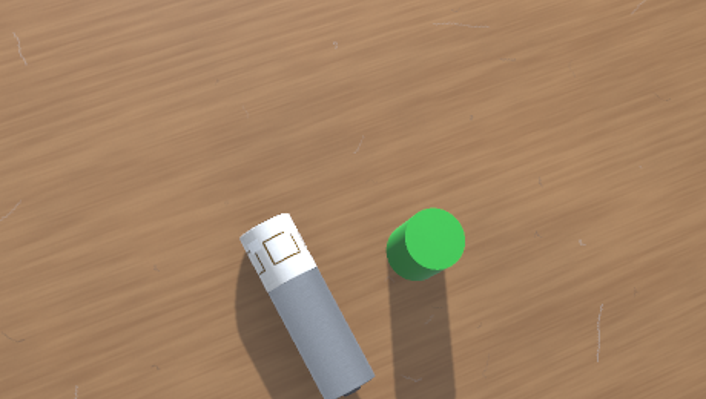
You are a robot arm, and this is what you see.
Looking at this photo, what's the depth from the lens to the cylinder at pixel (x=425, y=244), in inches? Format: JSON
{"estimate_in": 14.4}

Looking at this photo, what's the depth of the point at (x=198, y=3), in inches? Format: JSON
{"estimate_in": 15.5}

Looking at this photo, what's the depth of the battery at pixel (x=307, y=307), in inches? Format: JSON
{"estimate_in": 13.9}

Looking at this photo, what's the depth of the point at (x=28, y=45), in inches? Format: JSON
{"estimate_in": 14.7}

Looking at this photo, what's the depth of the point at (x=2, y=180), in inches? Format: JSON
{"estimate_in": 14.1}

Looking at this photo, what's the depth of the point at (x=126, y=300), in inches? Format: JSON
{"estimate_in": 14.1}

